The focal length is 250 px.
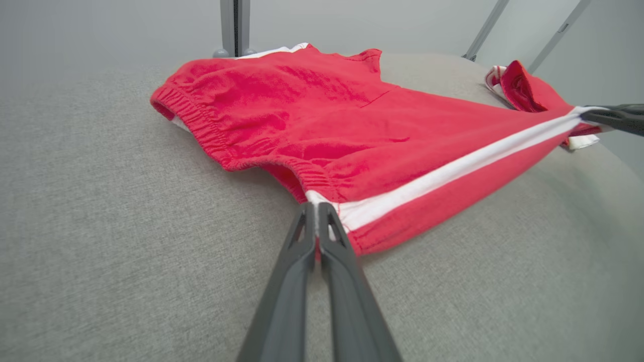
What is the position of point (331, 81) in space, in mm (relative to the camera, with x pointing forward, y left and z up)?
(258, -9, 114)

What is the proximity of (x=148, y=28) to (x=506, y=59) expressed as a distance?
1434mm

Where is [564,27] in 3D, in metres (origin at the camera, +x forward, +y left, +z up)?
(0.895, -0.922, 0.624)

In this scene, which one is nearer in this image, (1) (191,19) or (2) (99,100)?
(2) (99,100)

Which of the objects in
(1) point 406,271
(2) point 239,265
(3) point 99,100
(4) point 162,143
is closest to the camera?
(2) point 239,265

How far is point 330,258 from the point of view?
76 millimetres

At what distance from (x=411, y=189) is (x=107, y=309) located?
0.171 metres

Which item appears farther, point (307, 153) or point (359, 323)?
point (307, 153)

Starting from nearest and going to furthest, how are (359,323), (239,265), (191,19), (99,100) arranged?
1. (359,323)
2. (239,265)
3. (99,100)
4. (191,19)

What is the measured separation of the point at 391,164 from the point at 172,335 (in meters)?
0.154

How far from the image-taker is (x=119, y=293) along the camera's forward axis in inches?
4.67

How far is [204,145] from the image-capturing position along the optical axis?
0.172 meters

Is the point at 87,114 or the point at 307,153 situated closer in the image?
the point at 307,153

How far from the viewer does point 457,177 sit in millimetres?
167

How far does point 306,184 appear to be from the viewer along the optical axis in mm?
138

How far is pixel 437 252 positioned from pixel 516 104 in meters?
0.338

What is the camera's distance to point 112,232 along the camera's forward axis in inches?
5.36

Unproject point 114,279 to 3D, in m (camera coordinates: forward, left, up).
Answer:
(0.122, 0.106, -0.045)

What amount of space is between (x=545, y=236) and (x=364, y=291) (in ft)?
0.827

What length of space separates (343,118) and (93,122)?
201 millimetres

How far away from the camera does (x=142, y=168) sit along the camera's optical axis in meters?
0.167

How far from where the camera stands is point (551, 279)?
197 mm

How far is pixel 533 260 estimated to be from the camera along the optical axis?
0.665 feet
